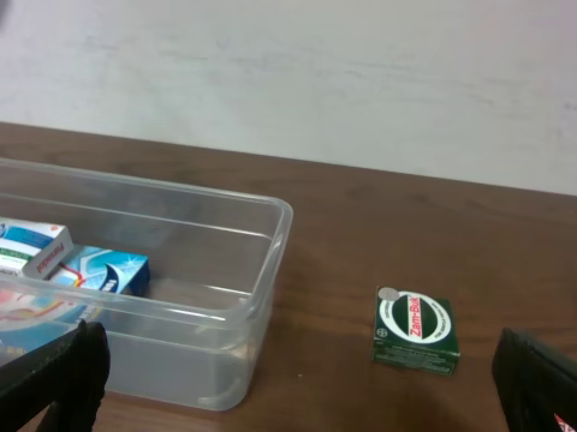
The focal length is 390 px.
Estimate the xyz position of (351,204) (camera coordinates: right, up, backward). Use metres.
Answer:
(0.083, 0.015, -0.508)

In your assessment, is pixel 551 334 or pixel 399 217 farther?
pixel 399 217

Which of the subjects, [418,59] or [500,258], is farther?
[418,59]

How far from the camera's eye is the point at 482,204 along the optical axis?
0.535m

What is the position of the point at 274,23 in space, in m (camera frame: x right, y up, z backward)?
(-0.018, 0.260, -0.522)

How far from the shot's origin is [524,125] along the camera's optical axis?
53.1 centimetres

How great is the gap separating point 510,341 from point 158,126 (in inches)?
24.56

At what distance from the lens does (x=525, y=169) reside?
56.2 cm

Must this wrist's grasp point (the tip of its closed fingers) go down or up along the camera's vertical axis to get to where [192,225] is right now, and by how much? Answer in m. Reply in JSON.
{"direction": "up", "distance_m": 0.027}

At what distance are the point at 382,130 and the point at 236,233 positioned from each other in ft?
1.110

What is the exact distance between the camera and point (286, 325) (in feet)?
1.070

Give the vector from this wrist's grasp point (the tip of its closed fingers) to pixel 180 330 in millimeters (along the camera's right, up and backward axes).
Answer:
(-60, -27, -115)

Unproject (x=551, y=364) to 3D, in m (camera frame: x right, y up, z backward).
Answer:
(0.052, -0.030, -0.075)

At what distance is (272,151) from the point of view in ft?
2.028

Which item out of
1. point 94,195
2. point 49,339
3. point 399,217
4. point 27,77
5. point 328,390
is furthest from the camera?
point 27,77

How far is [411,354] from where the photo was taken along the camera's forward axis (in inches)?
11.29

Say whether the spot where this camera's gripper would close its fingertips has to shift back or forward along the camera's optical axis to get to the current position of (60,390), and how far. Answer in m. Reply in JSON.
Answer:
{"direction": "back", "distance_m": 0.017}

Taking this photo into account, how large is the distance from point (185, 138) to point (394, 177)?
0.336m

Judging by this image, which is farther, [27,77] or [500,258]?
[27,77]

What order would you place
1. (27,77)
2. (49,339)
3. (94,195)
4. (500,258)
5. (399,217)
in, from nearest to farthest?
(49,339) → (94,195) → (500,258) → (399,217) → (27,77)

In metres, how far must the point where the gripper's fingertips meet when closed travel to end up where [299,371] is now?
0.210

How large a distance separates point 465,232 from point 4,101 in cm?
74.3

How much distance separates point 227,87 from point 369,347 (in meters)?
0.427

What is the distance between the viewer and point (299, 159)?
616 mm

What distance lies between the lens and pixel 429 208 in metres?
0.515

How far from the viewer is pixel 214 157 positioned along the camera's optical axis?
1.989 ft

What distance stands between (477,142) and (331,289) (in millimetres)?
349
